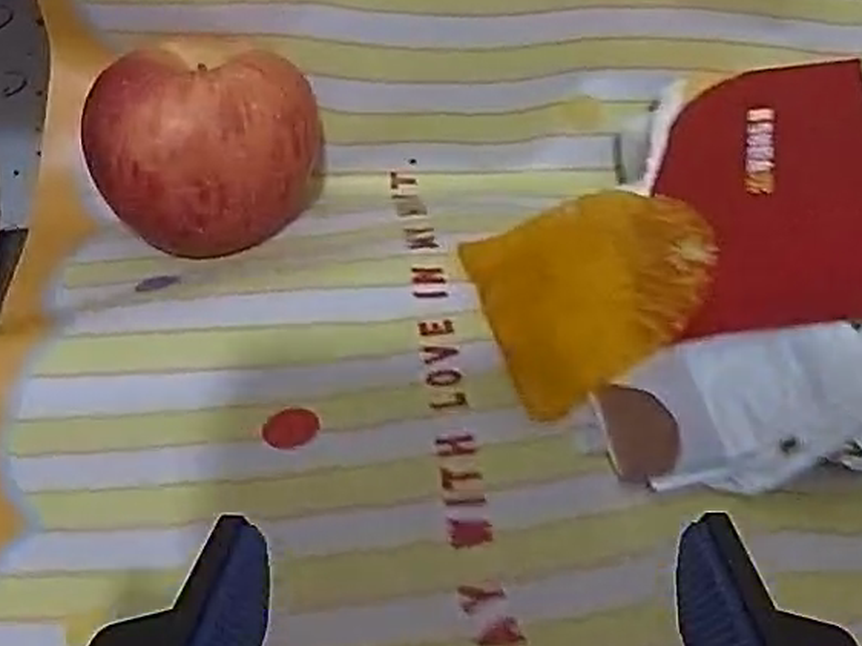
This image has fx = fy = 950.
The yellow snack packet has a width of 6.7 centimeters.
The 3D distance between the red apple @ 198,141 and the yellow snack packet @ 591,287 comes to 12.2 centimeters.
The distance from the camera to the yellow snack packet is 26.5 centimeters.
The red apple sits 27.0 centimeters from the camera.
